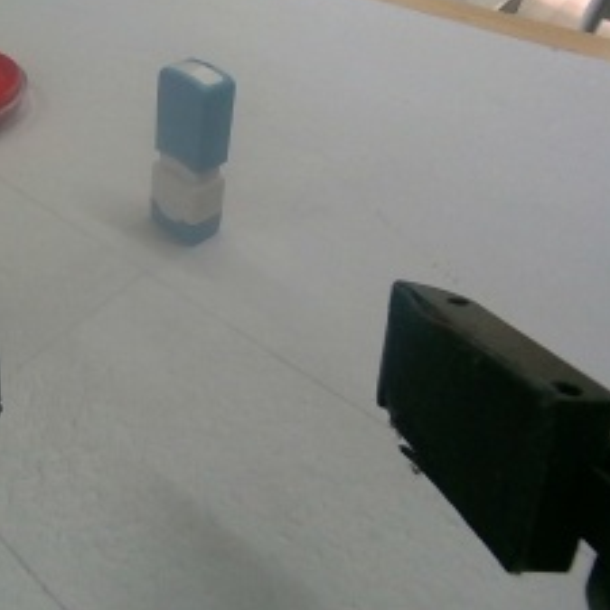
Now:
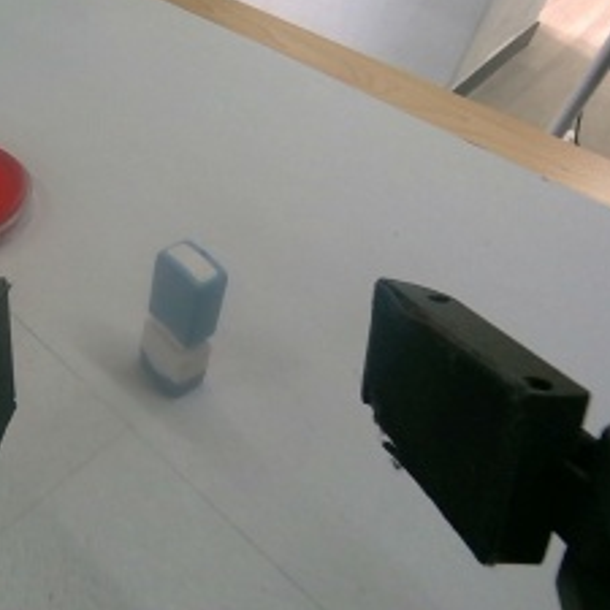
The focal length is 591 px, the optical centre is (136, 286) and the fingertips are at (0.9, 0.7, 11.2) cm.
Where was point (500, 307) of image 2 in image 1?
[521, 150]
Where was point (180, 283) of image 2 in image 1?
[184, 90]
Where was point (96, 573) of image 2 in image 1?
[121, 398]
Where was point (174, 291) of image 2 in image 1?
[180, 102]
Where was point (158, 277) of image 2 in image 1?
[162, 98]
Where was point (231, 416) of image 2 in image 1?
[252, 258]
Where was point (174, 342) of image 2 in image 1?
[185, 174]
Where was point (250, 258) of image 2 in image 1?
[259, 130]
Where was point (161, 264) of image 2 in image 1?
[163, 78]
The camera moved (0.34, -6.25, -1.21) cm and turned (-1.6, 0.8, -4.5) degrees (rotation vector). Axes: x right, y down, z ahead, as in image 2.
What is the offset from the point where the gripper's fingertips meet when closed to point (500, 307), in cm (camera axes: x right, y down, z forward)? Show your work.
Same point in image 1: (521, 150)
Lens distortion: small
Corrected for the turn = (521, 150) rotated by (1.6, -0.8, 4.5) degrees = (522, 164)
Parallax in y = 164 - 307 = -143 px
Pixels from centre = 164 - 286 = -122 px
Depth = (focal length * move down - pixels from centre * move ahead) / parallax = (591 * (-6.25) - (-122) * (-1.21)) / (-143) = (-3693.75 - 147.62) / (-143) = -3841.37 / (-143) = 26.9 cm
Right of the camera = (x - centre x) * depth / focal length = (500 - 136) * 26.9 / 591 = 16.6 cm
Down from the camera = (y - centre y) * depth / focal length = (307 - 286) * 26.9 / 591 = 1.0 cm
Offset = (right, down, depth) - fingertips = (16.6, 1.0, 26.9) - (0.9, 0.7, 11.2) = (15.7, 0.3, 15.7) cm
Between the fingers? no
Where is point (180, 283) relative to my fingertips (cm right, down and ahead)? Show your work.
Same point in image 1: (184, 90)
Lens distortion: small
Corrected for the turn = (184, 90) rotated by (1.6, -0.8, 4.5) degrees = (192, 76)
Parallax in y = 76 - 283 = -207 px
Pixels from centre = 76 - 286 = -210 px
Depth = (focal length * move down - pixels from centre * move ahead) / parallax = (591 * (-6.25) - (-210) * (-1.21)) / (-207) = (-3693.75 - 254.1) / (-207) = -3947.85 / (-207) = 19.1 cm
Right of the camera = (x - centre x) * depth / focal length = (180 - 136) * 19.1 / 591 = 1.4 cm
Down from the camera = (y - centre y) * depth / focal length = (283 - 286) * 19.1 / 591 = -0.1 cm
Offset = (right, down, depth) - fingertips = (1.4, -0.1, 19.1) - (0.9, 0.7, 11.2) = (0.5, -0.8, 7.9) cm
Between the fingers? no
